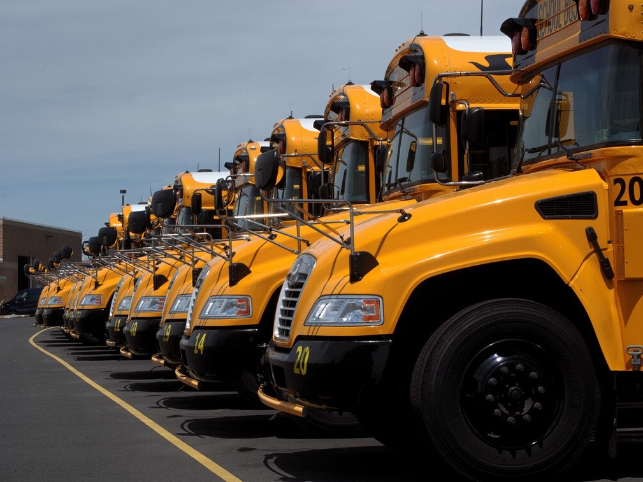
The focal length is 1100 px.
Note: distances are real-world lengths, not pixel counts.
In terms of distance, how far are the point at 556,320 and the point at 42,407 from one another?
6.81 meters

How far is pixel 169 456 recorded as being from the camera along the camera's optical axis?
25.5 feet

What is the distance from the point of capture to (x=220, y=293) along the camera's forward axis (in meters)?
8.91

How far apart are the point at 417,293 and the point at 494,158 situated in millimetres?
2855

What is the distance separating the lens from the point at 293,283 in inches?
269

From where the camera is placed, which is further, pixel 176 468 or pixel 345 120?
pixel 345 120

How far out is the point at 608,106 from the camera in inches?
247

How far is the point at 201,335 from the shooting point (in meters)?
8.80

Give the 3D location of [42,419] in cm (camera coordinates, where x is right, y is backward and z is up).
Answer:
(-260, -1024, -166)

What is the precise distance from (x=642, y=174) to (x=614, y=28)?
866 millimetres

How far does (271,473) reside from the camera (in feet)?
22.8

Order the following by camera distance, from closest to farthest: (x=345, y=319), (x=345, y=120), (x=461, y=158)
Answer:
(x=345, y=319)
(x=461, y=158)
(x=345, y=120)

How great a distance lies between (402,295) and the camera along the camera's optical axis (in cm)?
597

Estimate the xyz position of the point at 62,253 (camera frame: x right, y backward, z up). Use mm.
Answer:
(-6709, -28499, -331)

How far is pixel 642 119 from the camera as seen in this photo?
244 inches

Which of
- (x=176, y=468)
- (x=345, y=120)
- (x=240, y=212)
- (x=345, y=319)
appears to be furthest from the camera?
(x=240, y=212)

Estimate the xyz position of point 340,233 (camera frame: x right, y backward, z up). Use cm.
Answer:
(12, -698, 5)

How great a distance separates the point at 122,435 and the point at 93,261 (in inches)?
413

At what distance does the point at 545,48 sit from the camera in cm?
704

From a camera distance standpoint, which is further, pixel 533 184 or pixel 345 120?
pixel 345 120

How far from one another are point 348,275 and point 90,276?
15.9m

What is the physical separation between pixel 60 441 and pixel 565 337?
176 inches

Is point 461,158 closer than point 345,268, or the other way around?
point 345,268
